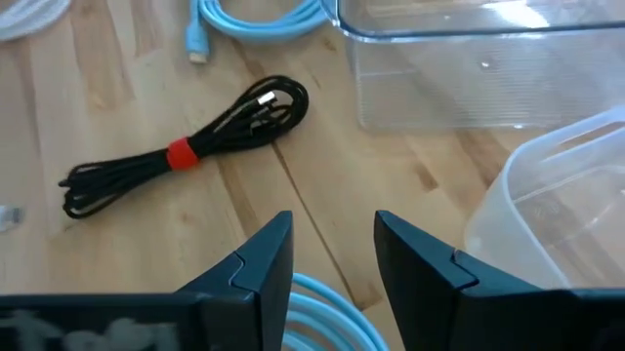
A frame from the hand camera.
Compute the lateral displacement of the white bin at [543, 232] from the center of the fingertips. Use centimeters.
=> right by 13.2 cm
Tell me the along-axis distance from the gripper's tips to the white bin at [543, 232]. Use centimeters.
=> 7.2 cm
